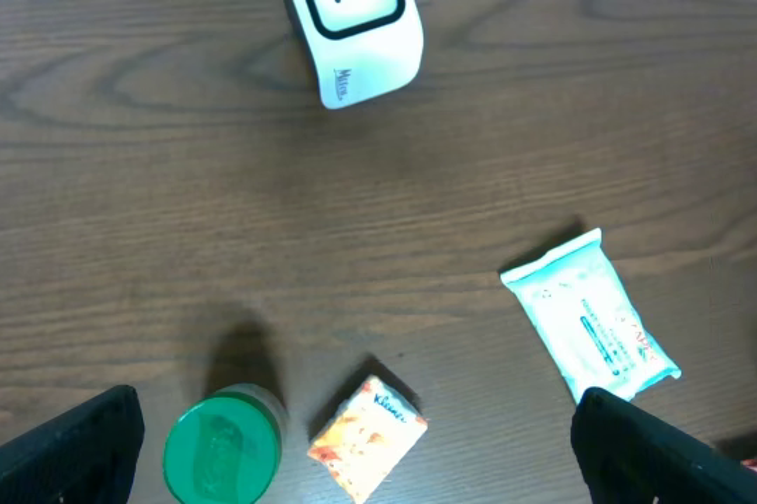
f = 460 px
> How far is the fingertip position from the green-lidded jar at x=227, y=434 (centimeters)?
19 cm
